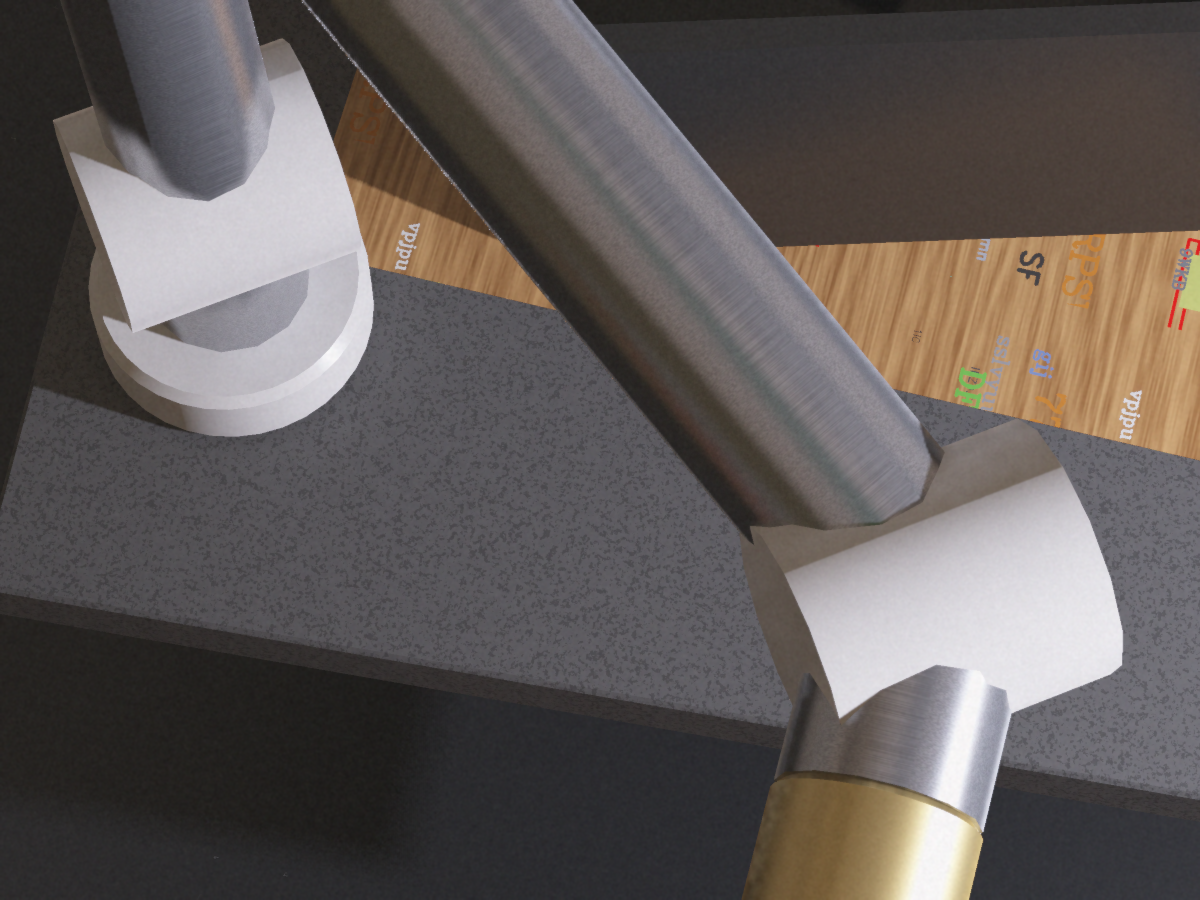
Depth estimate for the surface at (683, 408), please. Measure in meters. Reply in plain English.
Along the camera's viewing axis, the surface at (683, 408) is 1.3 m out.
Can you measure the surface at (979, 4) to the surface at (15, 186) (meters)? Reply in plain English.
The estimated distance from the surface at (15, 186) to the surface at (979, 4) is 0.8 m.
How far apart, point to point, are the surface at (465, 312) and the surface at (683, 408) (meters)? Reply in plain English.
distance from the surface at (465, 312) to the surface at (683, 408) is roughly 0.4 m
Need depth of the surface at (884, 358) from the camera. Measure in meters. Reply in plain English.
Relative to the camera, the surface at (884, 358) sits at a depth of 1.7 m.
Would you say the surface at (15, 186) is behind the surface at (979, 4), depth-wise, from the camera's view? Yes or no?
yes
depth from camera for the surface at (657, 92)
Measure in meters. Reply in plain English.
In camera coordinates, the surface at (657, 92) has a depth of 1.6 m.
